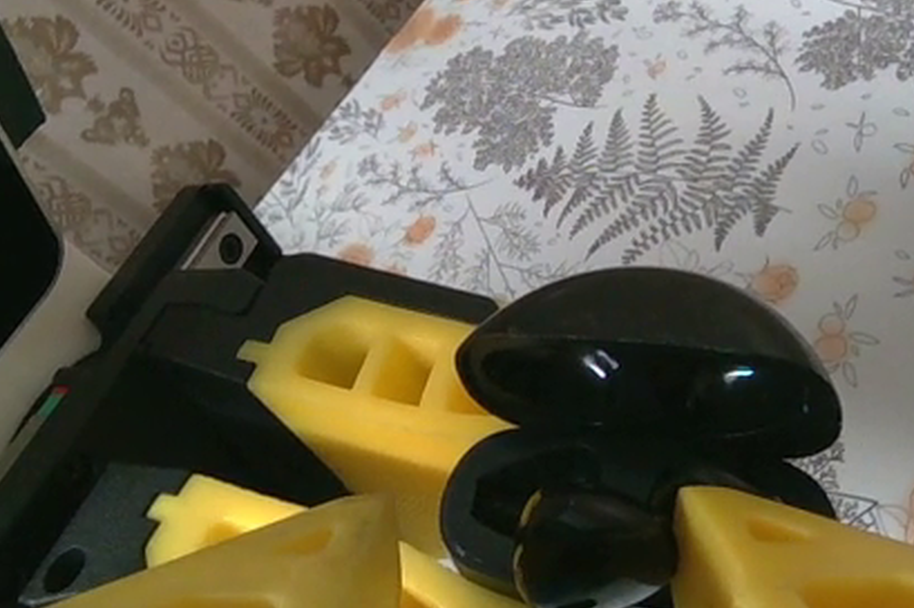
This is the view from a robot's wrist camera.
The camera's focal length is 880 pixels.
[INFO] the earbud at [597, 546] range from camera: 9 cm.
